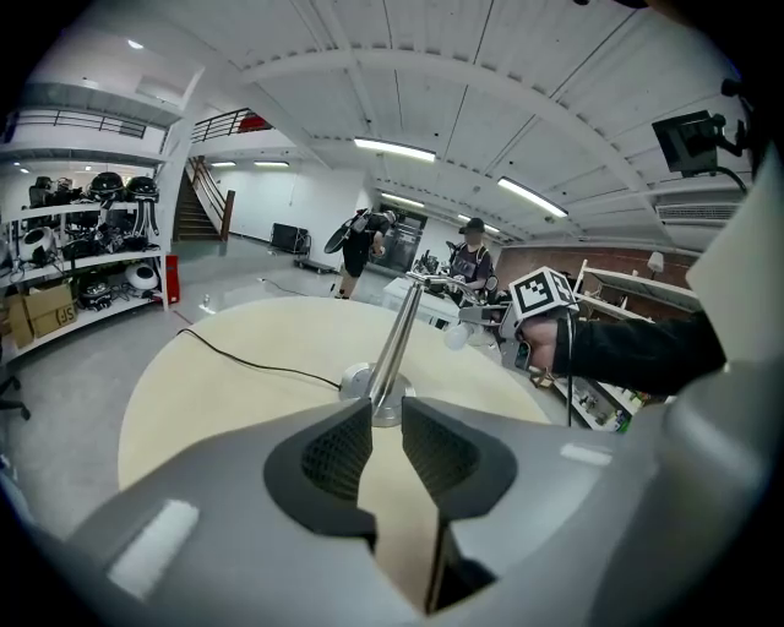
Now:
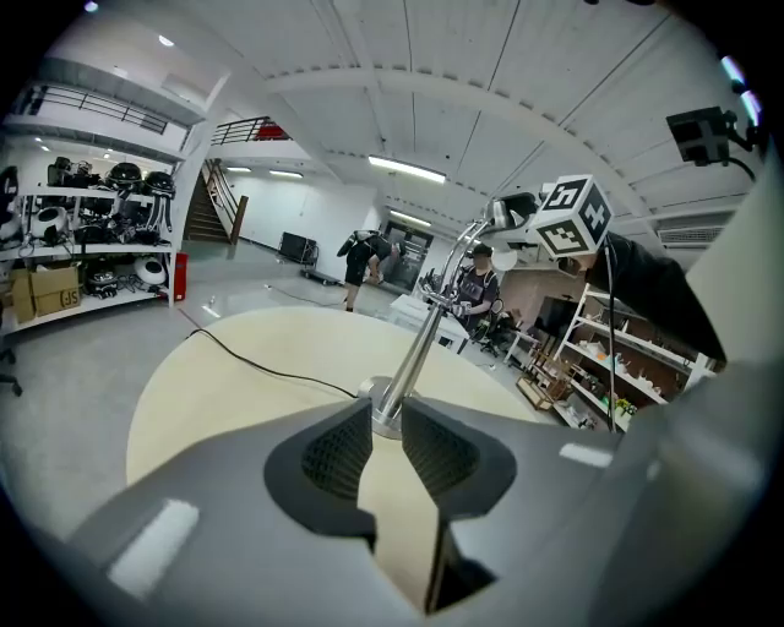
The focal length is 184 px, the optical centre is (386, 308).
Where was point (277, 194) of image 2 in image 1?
[264, 185]
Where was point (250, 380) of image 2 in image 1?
[233, 375]
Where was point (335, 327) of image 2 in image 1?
[323, 315]
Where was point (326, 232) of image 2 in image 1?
[317, 219]
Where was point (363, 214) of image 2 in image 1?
[353, 199]
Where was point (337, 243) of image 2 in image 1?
[329, 231]
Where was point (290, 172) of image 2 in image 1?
[276, 161]
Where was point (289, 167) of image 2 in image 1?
[274, 156]
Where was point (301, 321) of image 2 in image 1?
[288, 311]
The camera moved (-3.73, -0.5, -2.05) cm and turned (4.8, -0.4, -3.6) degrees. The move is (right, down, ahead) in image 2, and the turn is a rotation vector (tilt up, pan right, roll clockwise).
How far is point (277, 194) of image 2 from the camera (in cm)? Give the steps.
Same point in image 1: (264, 185)
Lens distortion: too large to triangulate
Depth ≈ 447.0 cm
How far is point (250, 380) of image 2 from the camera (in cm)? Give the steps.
Same point in image 1: (233, 375)
Lens distortion: too large to triangulate
Depth ≈ 28.8 cm
